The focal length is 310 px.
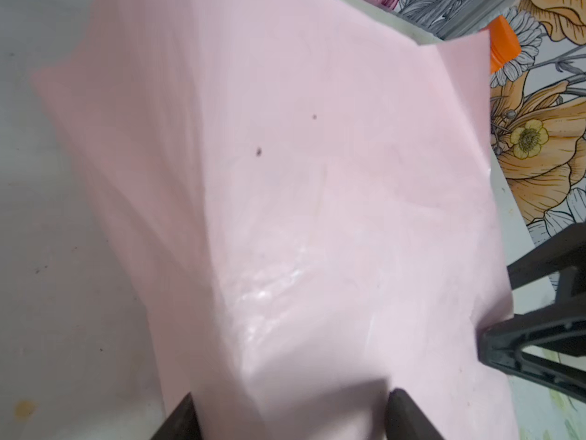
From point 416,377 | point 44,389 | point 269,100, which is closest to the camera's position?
point 269,100

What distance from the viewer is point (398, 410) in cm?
8.1

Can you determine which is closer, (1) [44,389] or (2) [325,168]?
(2) [325,168]

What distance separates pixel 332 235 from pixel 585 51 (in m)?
0.687

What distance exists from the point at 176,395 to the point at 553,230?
2.244ft

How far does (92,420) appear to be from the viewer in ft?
0.419

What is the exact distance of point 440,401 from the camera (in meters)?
0.112

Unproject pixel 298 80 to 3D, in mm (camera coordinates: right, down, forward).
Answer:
(1, -29, 70)

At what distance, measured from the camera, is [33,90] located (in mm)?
157

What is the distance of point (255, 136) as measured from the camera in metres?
0.065

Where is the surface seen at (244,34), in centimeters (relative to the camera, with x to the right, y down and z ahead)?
(-1.0, -3.5, 6.5)

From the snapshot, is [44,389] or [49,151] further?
[49,151]

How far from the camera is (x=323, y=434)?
83 mm

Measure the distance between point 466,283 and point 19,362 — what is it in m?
0.178

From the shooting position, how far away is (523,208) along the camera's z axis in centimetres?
59.6

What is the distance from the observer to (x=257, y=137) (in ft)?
0.212

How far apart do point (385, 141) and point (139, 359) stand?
13.8 centimetres

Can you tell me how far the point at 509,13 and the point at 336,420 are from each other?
74.4 cm

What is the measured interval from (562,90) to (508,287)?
58.1 centimetres

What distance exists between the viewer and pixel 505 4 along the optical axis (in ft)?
1.885

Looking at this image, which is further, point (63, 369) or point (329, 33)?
point (63, 369)

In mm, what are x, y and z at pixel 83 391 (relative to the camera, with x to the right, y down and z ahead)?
(-87, 67, 129)

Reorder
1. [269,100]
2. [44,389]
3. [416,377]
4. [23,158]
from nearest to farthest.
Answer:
[269,100] < [416,377] < [44,389] < [23,158]
